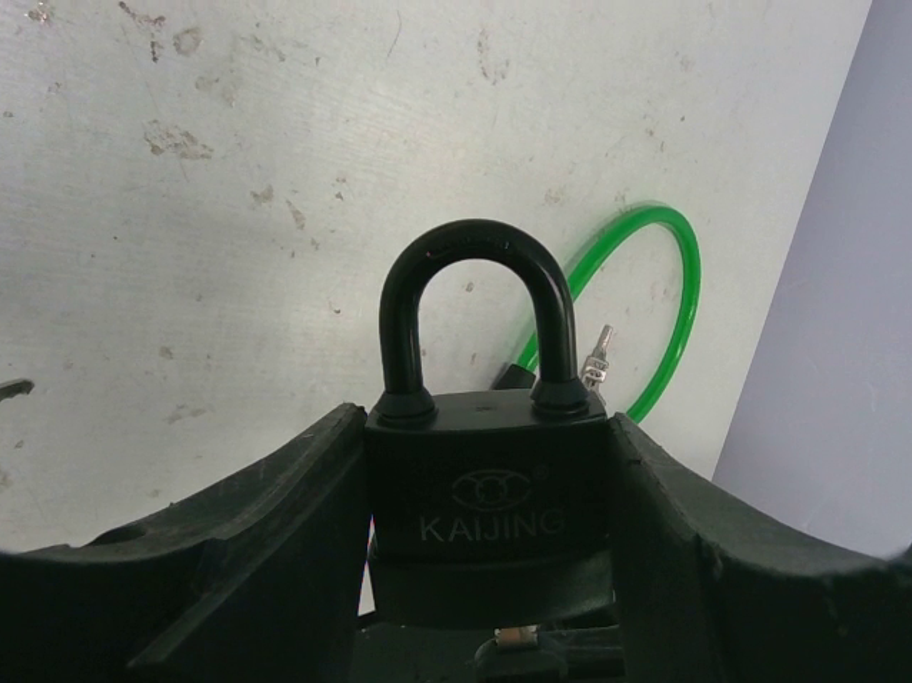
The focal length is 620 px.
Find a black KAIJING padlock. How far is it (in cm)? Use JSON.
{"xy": [485, 460], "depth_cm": 12.5}
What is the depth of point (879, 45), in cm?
68.6
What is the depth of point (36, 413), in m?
0.200
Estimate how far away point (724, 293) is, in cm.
58.8
